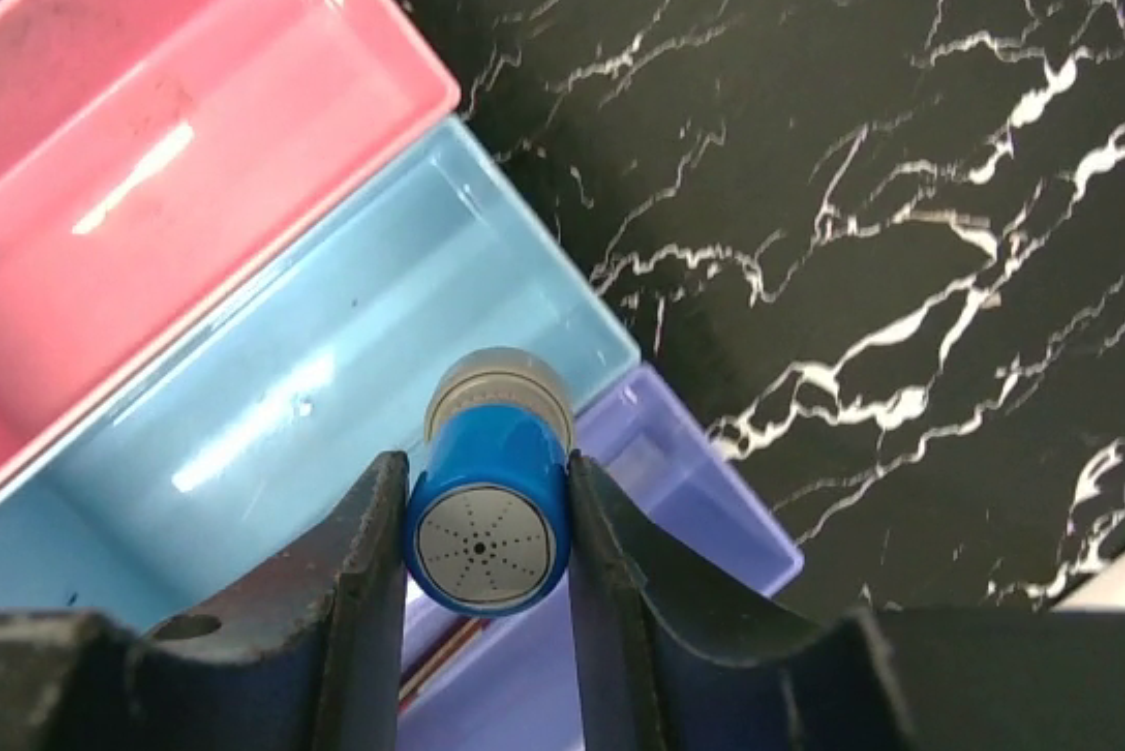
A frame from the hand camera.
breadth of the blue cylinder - 24 millimetres
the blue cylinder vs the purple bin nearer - the blue cylinder
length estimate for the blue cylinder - 36 millimetres
